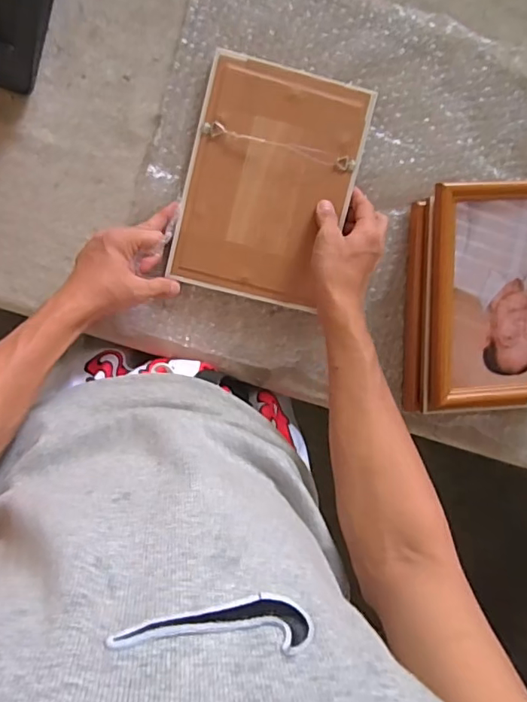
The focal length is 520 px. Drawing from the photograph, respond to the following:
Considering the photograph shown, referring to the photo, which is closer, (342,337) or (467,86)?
(342,337)

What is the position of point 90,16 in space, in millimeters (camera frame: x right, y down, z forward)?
(-167, -323, 482)

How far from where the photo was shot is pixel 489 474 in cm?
195.5

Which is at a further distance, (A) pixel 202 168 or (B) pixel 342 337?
(A) pixel 202 168

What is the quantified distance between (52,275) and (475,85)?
48.3cm

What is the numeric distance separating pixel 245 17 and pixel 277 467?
43.1cm

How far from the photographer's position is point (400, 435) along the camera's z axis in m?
0.429

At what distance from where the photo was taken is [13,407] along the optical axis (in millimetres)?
390

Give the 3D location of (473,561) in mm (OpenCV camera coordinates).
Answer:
(781, 783, 2012)

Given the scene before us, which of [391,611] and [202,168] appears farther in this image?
[202,168]

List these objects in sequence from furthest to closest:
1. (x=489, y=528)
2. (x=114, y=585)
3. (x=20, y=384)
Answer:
1. (x=489, y=528)
2. (x=20, y=384)
3. (x=114, y=585)

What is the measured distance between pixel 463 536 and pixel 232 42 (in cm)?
194.7

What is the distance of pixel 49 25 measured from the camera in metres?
0.476

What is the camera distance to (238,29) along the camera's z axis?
19.73 inches

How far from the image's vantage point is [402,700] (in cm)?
19.9

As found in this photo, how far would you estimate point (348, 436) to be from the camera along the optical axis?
43.4cm

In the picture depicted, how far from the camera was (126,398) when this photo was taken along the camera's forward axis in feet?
1.460

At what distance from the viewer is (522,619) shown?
190.9cm

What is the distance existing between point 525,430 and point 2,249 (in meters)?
0.618

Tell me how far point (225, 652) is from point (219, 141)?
1.468 ft

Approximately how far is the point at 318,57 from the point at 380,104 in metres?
0.080

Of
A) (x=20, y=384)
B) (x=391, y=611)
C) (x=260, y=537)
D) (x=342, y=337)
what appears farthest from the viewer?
(x=342, y=337)

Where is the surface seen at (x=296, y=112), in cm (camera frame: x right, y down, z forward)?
(3.3, -23.9, 50.9)
